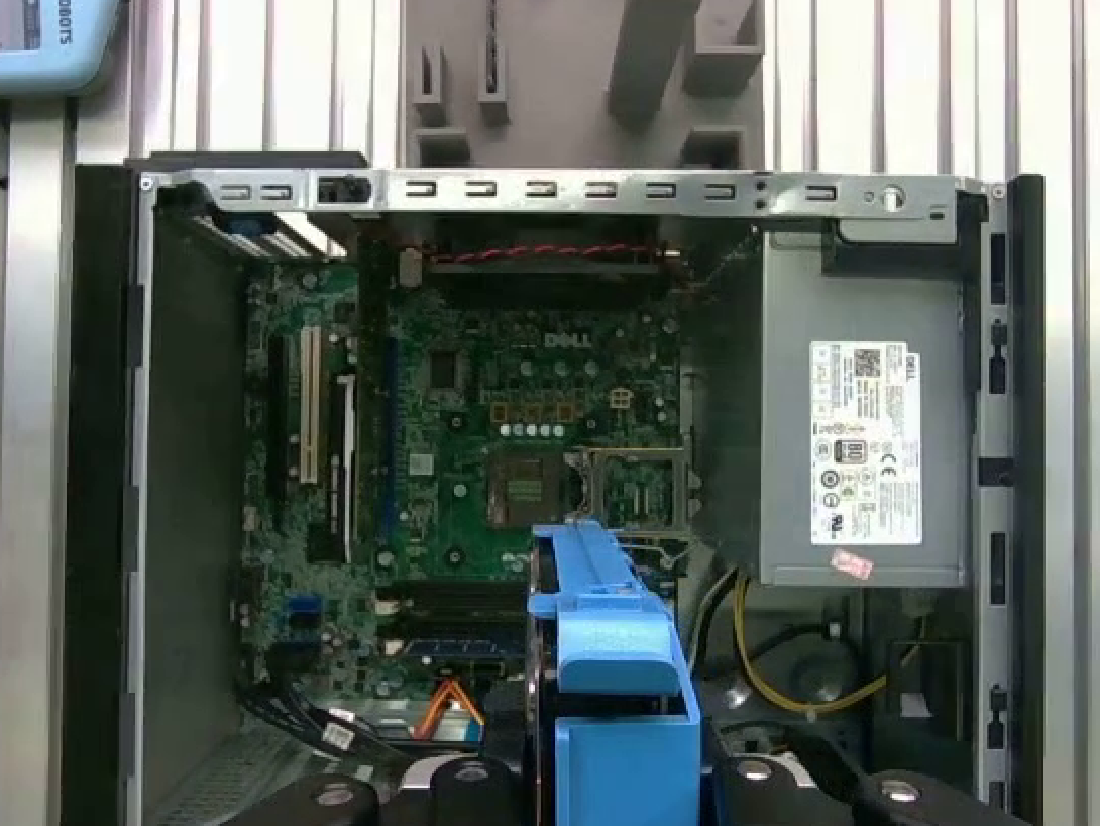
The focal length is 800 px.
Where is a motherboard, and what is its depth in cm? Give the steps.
Pixel: (422, 427)
Opposite edges: (245, 469), (689, 484)
Span in pixels = √((689 − 245)² + (484 − 469)²) = 444 px
True span ≈ 24.4 cm
Depth = focal length × true span ÷ span in pixels = 800 × 24.4 ÷ 444 = 44.0 cm
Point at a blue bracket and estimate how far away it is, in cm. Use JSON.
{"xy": [624, 766], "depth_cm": 11.7}
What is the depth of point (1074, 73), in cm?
47.2
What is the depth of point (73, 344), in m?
0.291
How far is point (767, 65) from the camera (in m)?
0.473
